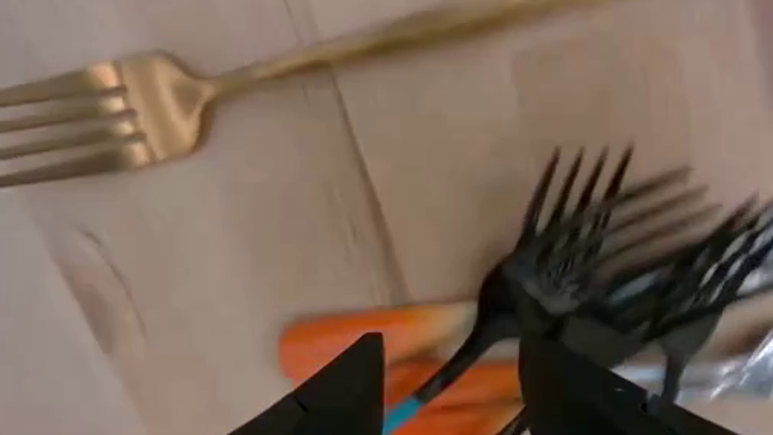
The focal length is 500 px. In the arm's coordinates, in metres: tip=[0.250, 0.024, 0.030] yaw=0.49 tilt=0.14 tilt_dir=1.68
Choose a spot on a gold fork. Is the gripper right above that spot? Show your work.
Gold fork: pixel (138, 100)
Going straight down, the gripper lands at: (440, 294)
Gap right in the picture ≈ -0.080 m
Gap up in the picture ≈ 0.055 m
Picture right, in the arm's axes = (cos(yaw), sin(yaw)) = (cos(0.49), sin(0.49)) = (0.882, 0.471)
Picture up, in the arm's axes = (-sin(yaw), cos(yaw)) = (-0.471, 0.882)
Move = gap right × picture right + gap up × picture up = -0.080 × (0.882, 0.471) + 0.055 × (-0.471, 0.882) = (-0.096, 0.011) m
Target = tip + move = (0.250, 0.024) + (-0.096, 0.011) = (0.154, 0.035) m
Distance to move = √((-0.096)² + 0.011²) = 0.097 m
Lined up (within 0.02 m)? 0.097 ≥ 0.02, so no
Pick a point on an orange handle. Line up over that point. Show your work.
Orange handle: pixel (418, 328)
Going straight down, the gripper lands at: (440, 294)
Gap right in the picture ≈ -0.007 m
Gap up in the picture ≈ -0.010 m
Picture right, in the arm's axes = (cos(yaw), sin(yaw)) = (cos(0.49), sin(0.49)) = (0.882, 0.471)
Picture up, in the arm's axes = (-sin(yaw), cos(yaw)) = (-0.471, 0.882)
Move = gap right × picture right + gap up × picture up = -0.007 × (0.882, 0.471) + (-0.010) × (-0.471, 0.882) = (-0.001, -0.012) m
Target = tip + move = (0.250, 0.024) + (-0.001, -0.012) = (0.249, 0.012) m
Distance to move = √((-0.001)² + (-0.012)²) = 0.012 m
Lined up to begin with (within 0.02 m)? 0.012 < 0.02, so yes
